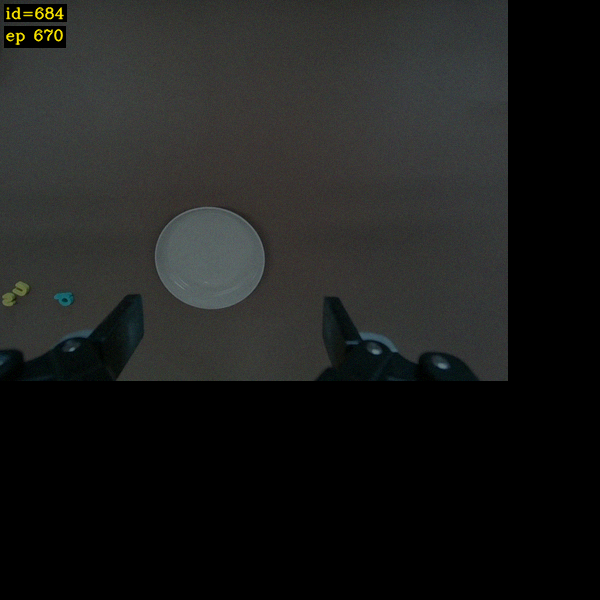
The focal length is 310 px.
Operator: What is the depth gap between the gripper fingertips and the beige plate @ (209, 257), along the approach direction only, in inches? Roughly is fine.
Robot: 16 in
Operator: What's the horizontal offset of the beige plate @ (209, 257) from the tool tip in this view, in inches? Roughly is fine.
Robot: 3 in to the left
